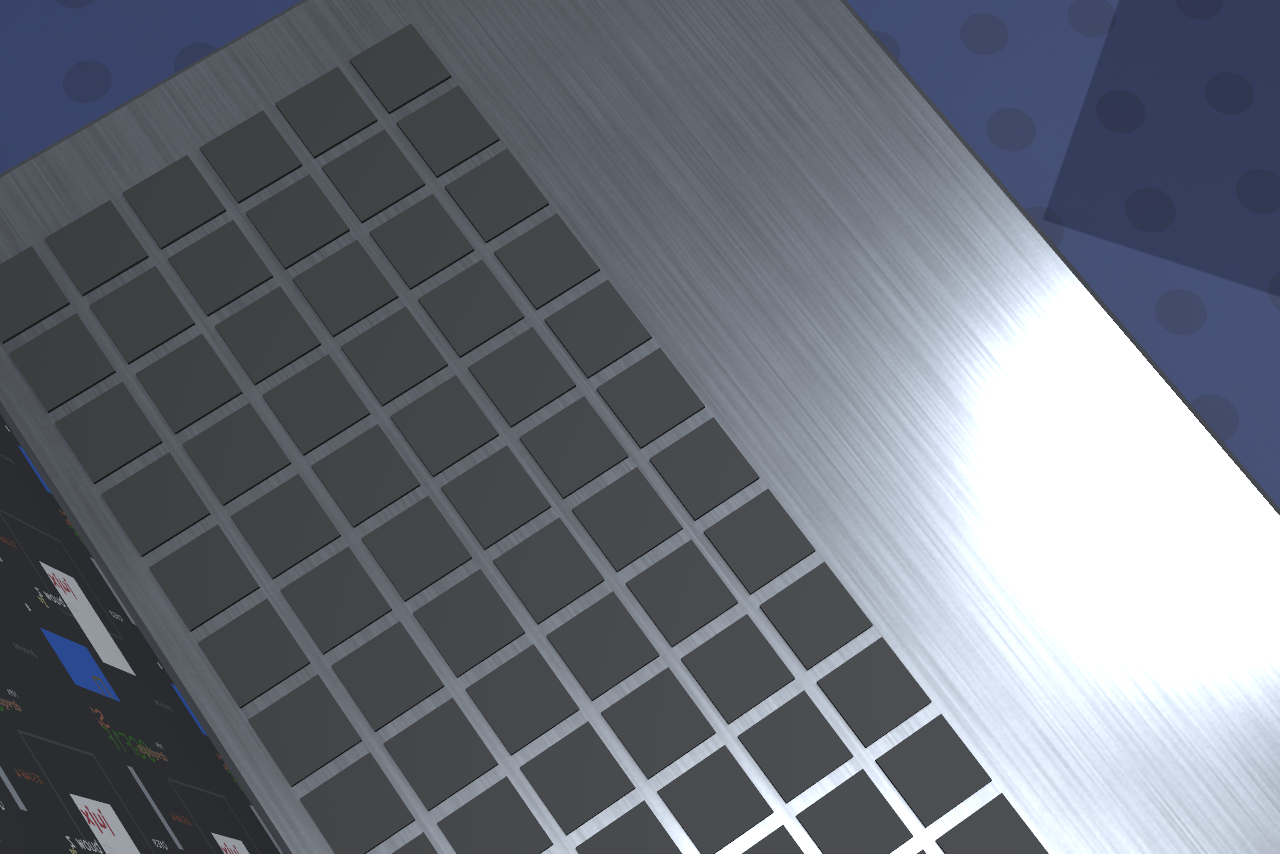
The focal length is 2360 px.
The distance from the camera to pixel (922, 563) is 470 mm.
Comparing pixel (925, 784) and pixel (1208, 74), the more distant object is pixel (1208, 74).
The distance separating pixel (1257, 496) and pixel (925, 784) is roughly 92 mm.
The z-distance from the camera to pixel (657, 778) is 453 mm.
The distance between the lens and pixel (1203, 543) is 471 mm.
Pixel (1257, 496) sits 475 mm from the camera.
